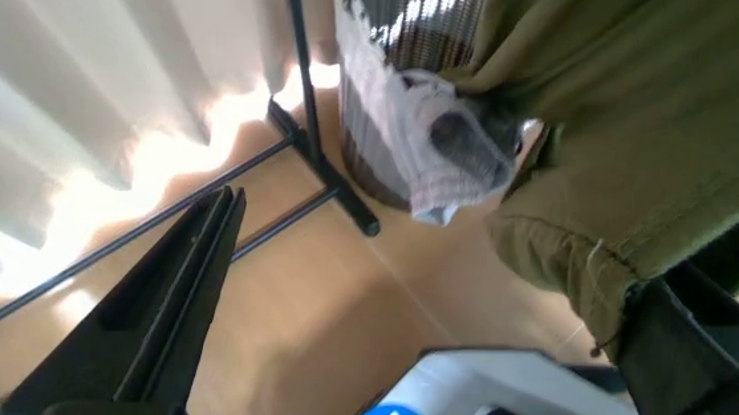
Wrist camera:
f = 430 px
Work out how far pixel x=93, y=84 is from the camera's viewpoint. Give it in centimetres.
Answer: 73 cm
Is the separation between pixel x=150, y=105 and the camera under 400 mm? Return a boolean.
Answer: false
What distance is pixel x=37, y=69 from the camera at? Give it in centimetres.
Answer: 64 cm
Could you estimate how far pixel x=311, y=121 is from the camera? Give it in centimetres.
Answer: 82 cm
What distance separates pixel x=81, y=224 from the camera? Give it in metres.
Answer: 0.88 m
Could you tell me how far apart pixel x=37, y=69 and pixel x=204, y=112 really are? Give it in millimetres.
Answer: 306 mm
